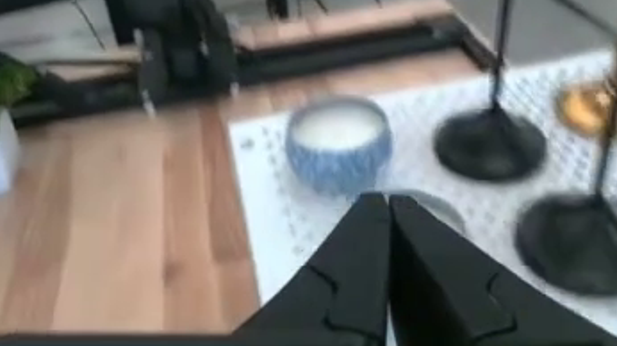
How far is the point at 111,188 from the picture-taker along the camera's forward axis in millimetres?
605

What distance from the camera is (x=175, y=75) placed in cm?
72.5

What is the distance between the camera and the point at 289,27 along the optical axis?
0.836 metres

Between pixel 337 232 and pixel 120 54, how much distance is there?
810 millimetres

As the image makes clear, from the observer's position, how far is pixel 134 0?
652mm

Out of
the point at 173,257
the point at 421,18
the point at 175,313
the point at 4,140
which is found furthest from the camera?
the point at 421,18

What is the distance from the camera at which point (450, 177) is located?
0.340 m

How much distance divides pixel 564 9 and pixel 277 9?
63.64 inches

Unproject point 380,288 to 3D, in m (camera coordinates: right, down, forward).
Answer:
(0.009, 0.013, 0.070)

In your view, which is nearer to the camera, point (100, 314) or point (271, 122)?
point (271, 122)

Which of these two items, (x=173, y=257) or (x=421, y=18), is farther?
(x=421, y=18)

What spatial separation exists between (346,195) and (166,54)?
1.521 ft

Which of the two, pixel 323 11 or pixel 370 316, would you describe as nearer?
pixel 370 316

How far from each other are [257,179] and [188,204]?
238mm

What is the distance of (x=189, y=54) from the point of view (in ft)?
2.337

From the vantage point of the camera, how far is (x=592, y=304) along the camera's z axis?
0.265 meters

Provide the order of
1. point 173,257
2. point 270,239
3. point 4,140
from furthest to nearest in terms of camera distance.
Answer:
point 4,140
point 173,257
point 270,239

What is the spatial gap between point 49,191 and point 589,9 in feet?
8.579

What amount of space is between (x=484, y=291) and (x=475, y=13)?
2.772m

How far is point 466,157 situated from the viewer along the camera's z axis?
0.337 m

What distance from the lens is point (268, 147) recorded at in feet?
1.244

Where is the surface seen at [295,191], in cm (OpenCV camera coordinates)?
(-0.7, 1.0, 34.3)

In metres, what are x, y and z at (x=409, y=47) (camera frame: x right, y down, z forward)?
(0.134, -0.168, 0.760)
